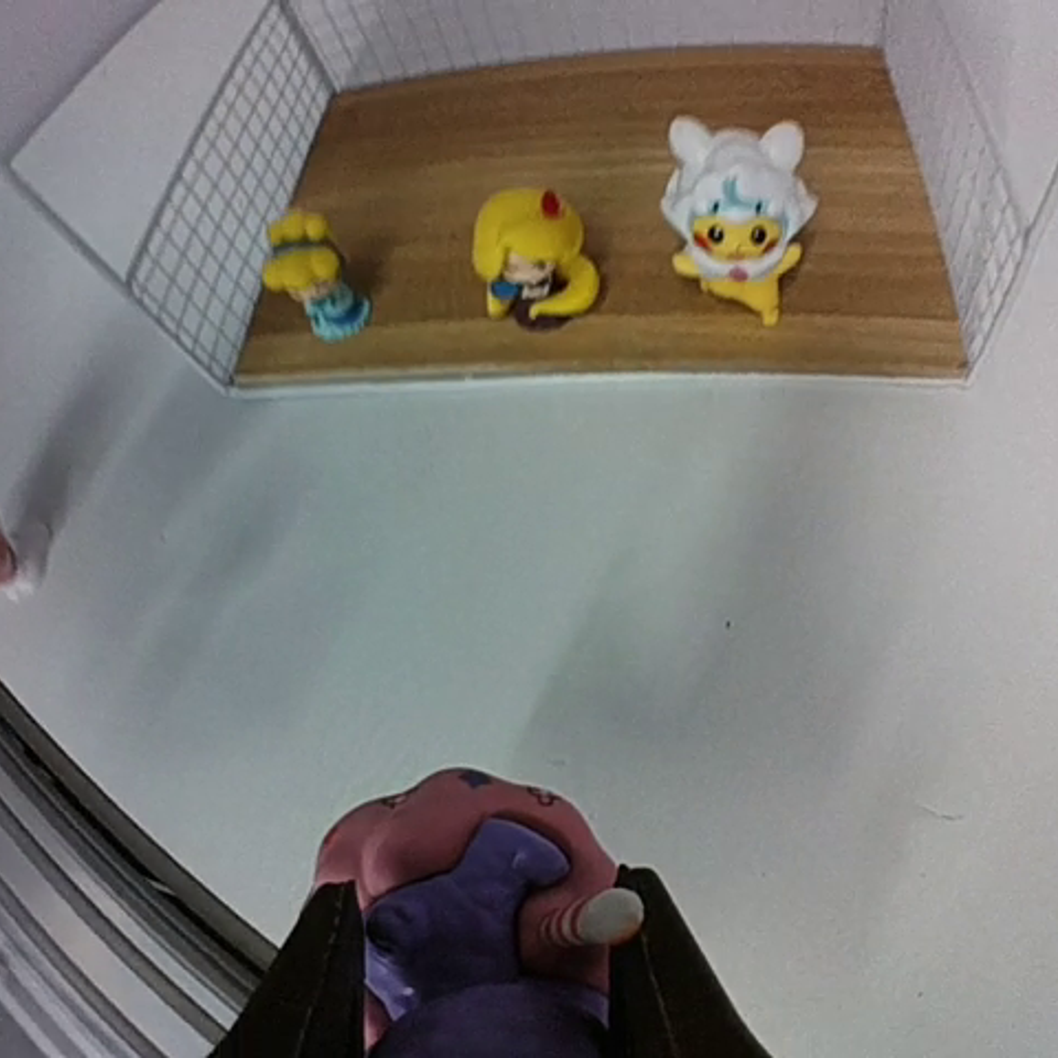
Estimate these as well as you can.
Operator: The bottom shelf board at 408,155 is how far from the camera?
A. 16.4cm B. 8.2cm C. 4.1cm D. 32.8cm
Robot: D.
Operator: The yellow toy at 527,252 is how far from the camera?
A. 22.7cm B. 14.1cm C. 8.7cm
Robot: A.
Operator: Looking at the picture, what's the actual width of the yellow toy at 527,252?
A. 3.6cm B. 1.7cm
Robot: A.
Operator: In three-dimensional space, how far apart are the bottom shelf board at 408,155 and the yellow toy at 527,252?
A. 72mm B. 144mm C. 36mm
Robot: B.
